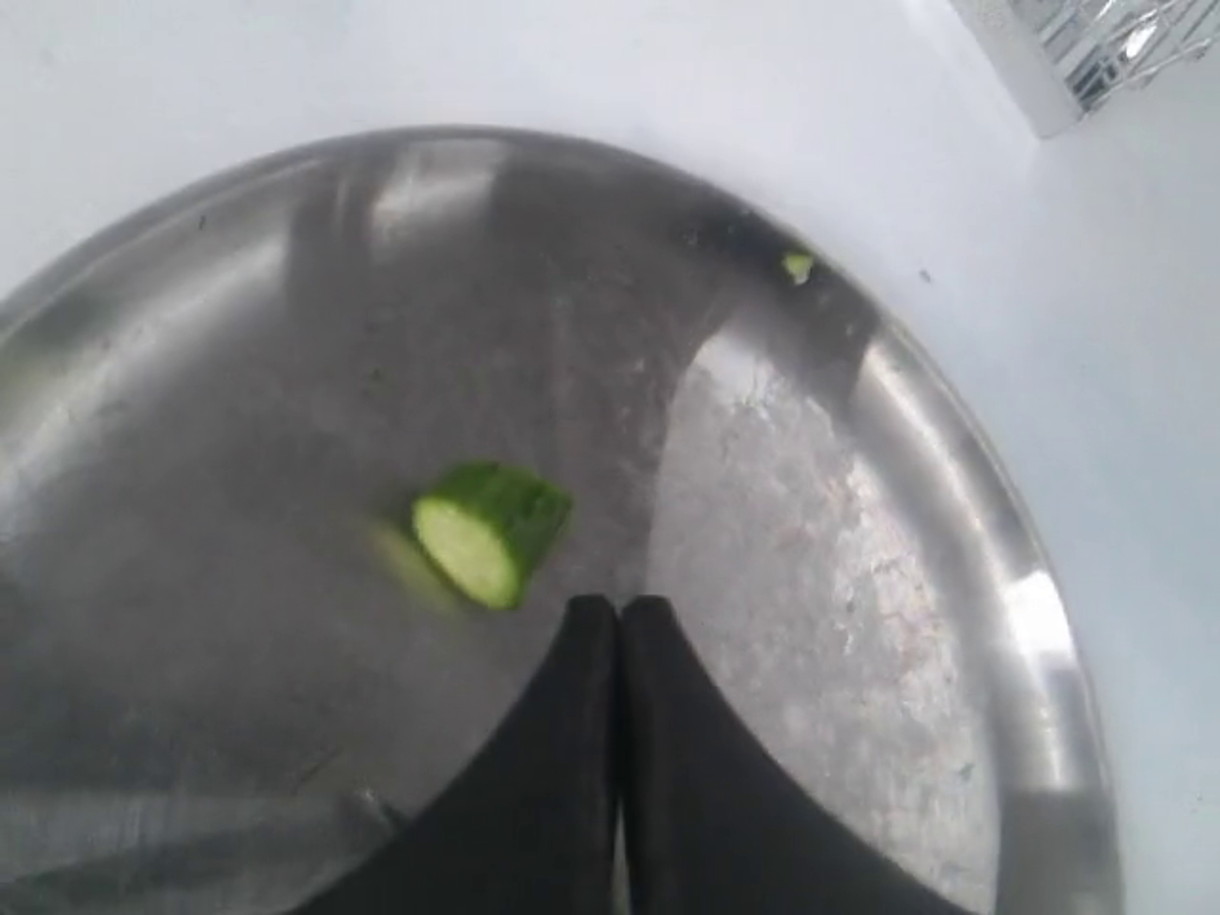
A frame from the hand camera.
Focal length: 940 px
Do you know how wide the vegetable at (488, 523) is? In metres, please. A rough figure will do.

0.02 m

Tell me the distance from the viewpoint to the vegetable at (488, 523).
Options: 0.25 m | 0.15 m | 0.09 m | 0.41 m

0.15 m

